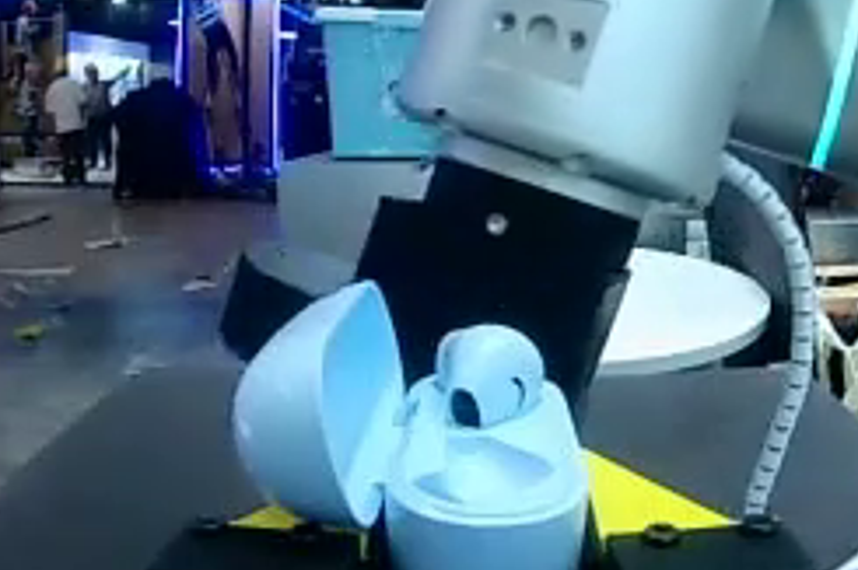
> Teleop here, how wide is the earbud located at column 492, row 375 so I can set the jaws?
Looks like 0.014 metres.
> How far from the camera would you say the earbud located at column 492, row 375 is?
Looks like 0.098 metres.
